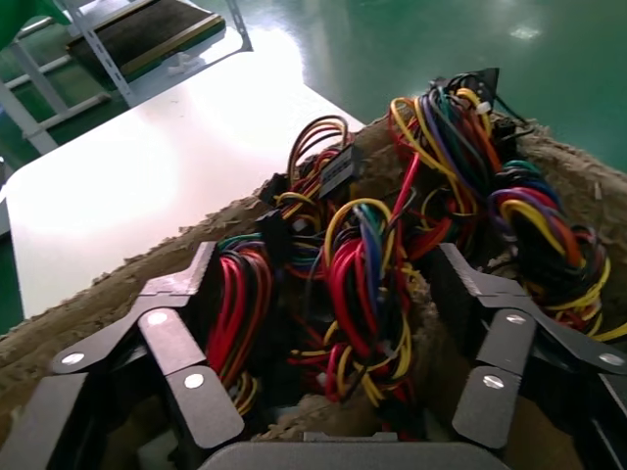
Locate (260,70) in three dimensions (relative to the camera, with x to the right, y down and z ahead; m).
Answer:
(-0.107, -0.328, 0.853)

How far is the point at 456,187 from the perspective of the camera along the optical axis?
0.21 m

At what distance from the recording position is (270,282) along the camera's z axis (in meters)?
0.19

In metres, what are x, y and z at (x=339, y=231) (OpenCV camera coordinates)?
(0.010, -0.001, 0.163)

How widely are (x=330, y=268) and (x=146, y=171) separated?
654 mm

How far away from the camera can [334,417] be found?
173mm

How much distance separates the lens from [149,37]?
157.5 centimetres

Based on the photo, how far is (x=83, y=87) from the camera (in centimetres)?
231.8

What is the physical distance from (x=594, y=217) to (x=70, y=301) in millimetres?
249

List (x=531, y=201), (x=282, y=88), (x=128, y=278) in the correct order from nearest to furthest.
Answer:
(x=531, y=201) → (x=128, y=278) → (x=282, y=88)

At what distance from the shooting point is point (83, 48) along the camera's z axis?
1639 mm

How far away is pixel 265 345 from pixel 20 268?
24.19 inches

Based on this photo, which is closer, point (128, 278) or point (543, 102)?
point (128, 278)

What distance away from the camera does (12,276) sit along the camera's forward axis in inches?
60.98

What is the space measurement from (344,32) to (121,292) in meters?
2.27

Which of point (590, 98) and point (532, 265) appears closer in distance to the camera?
point (532, 265)

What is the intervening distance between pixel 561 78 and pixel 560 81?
0.050 ft

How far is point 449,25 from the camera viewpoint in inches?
79.30

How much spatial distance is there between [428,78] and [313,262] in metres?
1.80

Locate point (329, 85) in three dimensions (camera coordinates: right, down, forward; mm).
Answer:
(71, -670, 1925)

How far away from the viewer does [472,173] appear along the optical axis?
19.4 centimetres

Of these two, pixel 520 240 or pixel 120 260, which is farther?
pixel 120 260

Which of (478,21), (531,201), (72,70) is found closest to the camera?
(531,201)
